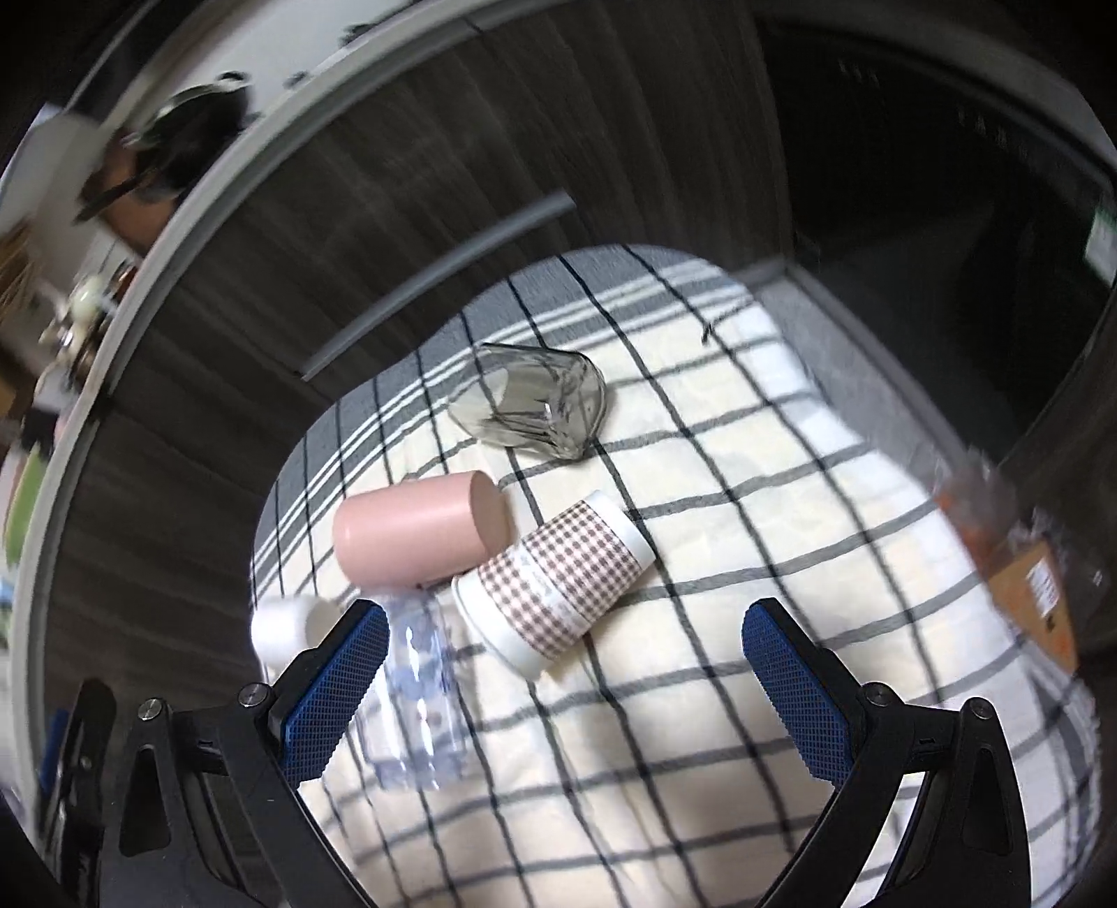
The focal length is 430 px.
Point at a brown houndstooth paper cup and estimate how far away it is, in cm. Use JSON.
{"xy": [533, 600], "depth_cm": 19.9}
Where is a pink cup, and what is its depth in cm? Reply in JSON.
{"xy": [420, 531], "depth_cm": 24.8}
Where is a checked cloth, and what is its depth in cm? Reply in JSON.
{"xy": [646, 777], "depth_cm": 19.1}
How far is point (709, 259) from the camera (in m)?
0.763
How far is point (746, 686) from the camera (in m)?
0.193
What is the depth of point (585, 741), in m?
0.212
